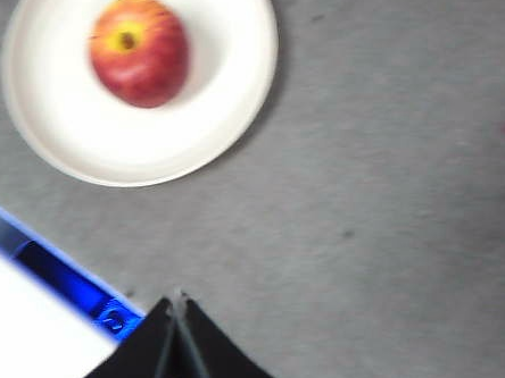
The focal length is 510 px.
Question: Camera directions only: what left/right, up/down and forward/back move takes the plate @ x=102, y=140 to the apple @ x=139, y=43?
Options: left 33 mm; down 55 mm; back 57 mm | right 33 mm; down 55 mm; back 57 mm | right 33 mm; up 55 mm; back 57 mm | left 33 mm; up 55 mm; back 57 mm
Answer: right 33 mm; up 55 mm; back 57 mm

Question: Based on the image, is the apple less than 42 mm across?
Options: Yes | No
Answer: No

